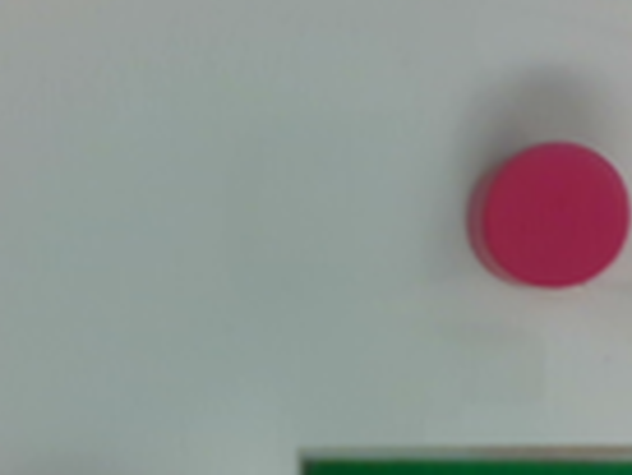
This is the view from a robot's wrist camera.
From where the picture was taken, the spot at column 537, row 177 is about 335 mm away.
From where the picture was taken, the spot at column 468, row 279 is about 360 mm away.
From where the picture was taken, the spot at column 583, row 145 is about 361 mm away.
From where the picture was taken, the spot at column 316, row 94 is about 358 mm away.
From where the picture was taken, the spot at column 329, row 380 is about 358 mm away.
